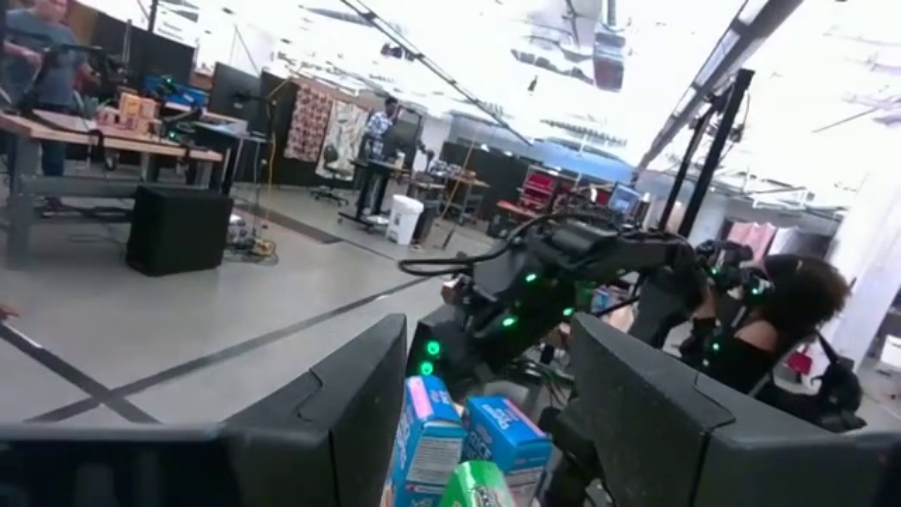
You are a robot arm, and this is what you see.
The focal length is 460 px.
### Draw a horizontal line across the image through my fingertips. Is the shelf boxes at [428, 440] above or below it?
below

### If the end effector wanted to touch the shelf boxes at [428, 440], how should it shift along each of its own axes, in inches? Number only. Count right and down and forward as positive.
(-1.1, 7.2, 6.6)

